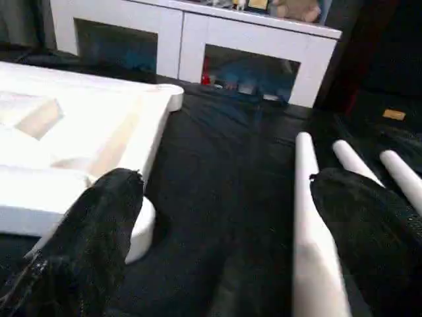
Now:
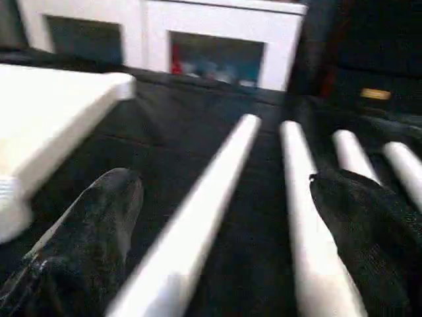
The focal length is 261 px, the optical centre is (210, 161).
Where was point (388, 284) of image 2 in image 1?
on the gripper
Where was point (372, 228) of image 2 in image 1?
on the gripper
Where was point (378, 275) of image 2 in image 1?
on the gripper
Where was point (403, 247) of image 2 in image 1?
on the gripper
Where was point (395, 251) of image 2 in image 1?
on the gripper
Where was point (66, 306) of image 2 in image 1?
on the gripper
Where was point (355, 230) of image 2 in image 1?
on the gripper
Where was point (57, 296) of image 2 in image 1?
on the gripper
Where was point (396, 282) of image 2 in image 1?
on the gripper
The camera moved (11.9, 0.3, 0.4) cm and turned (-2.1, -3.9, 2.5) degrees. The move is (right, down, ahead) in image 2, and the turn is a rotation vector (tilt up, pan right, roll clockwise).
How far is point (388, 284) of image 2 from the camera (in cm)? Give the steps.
Match in image 1: it moves with the camera, so can't triangulate
Depth ≈ 6.7 cm
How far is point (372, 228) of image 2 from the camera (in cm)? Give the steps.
Match in image 1: it moves with the camera, so can't triangulate
Depth ≈ 7.2 cm
